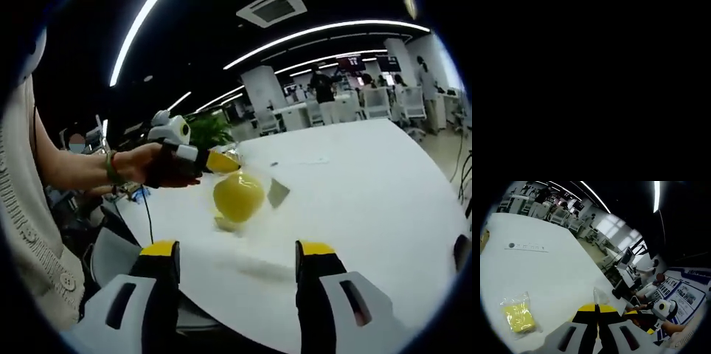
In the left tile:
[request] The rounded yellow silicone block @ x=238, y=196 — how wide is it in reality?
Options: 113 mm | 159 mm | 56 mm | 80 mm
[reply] 80 mm
